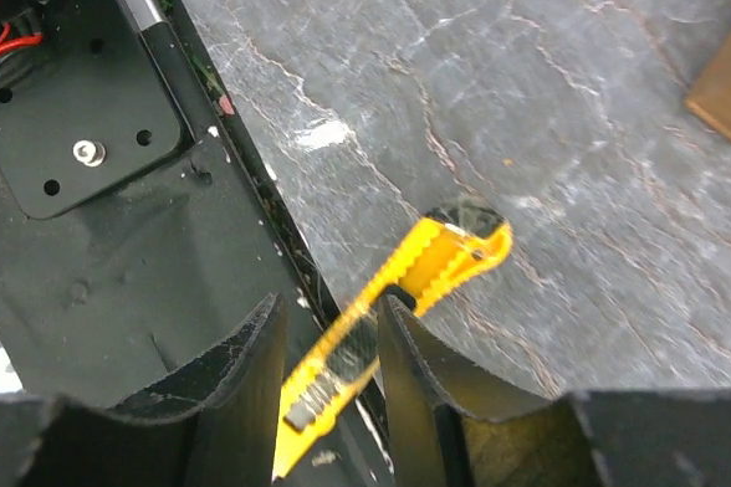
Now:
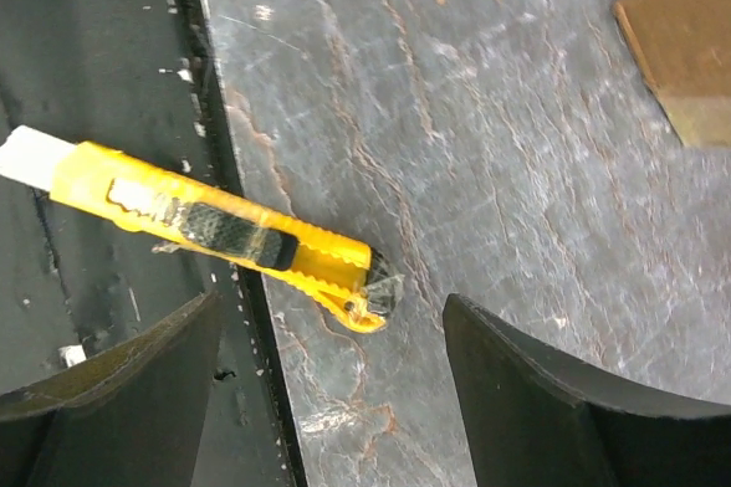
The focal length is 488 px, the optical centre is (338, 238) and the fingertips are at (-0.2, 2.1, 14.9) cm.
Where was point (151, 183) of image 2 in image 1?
[299, 388]
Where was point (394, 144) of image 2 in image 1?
[506, 303]
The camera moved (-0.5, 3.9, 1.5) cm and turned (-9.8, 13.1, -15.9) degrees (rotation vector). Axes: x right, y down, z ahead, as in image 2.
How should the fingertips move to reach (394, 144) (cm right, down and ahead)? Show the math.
In image 1: (506, 303)
Lens distortion: small
With the camera's turn undone = (506, 303) rotated by (9.8, -13.1, 15.9) degrees = (377, 245)
Shift in y = 245 - 144 = 101 px
Pixels from centre = 245 - 238 = 7 px
Depth = (focal length * move down - pixels from centre * move ahead) / shift = (488 * 3.9 - 7 * 1.5) / 101 = (1903.2 - 10.5) / 101 = 1892.7 / 101 = 18.7 cm
Right of the camera = (x - centre x) * depth / focal length = (394 - 338) * 18.7 / 488 = 2.1 cm
Down from the camera = (y - centre y) * depth / focal length = (144 - 238) * 18.7 / 488 = -3.6 cm
From the fingertips = (right, down, depth) - fingertips = (2.1, -3.6, 18.7) - (-0.2, 2.1, 14.9) = (2.3, -5.7, 3.8) cm
Between the fingers? no
